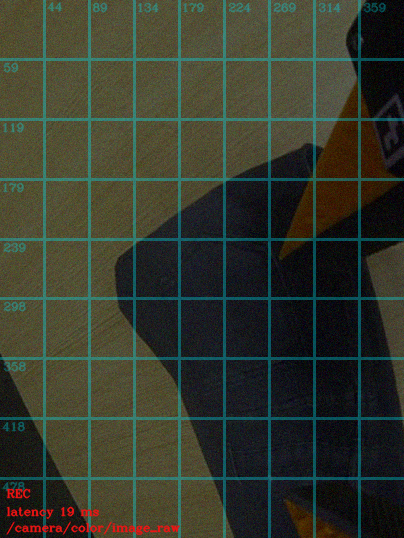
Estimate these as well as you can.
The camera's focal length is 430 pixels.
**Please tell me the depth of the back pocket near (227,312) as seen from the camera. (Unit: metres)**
0.313 m

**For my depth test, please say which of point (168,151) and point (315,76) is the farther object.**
point (168,151)

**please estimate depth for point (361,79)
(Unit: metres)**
0.100 m

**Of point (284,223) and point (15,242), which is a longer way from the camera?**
point (15,242)

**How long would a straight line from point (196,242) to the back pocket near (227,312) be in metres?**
0.057 m

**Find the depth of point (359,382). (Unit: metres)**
0.277 m

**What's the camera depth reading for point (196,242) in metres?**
0.315 m

